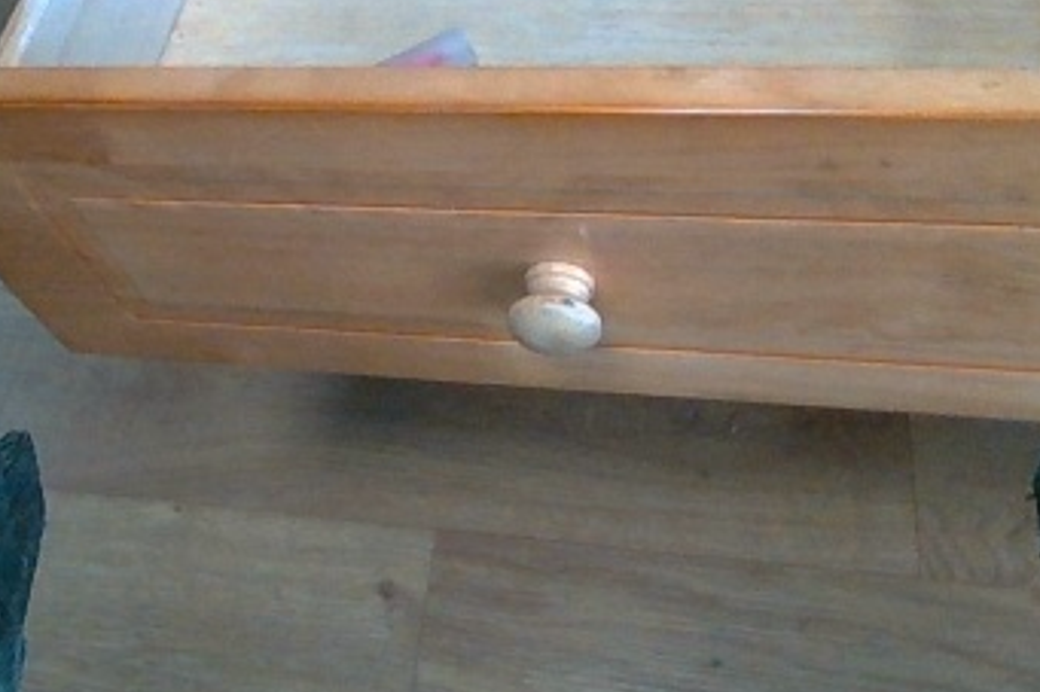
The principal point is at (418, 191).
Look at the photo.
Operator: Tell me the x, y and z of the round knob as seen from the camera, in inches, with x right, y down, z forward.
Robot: 1.4, 1.3, 12.5
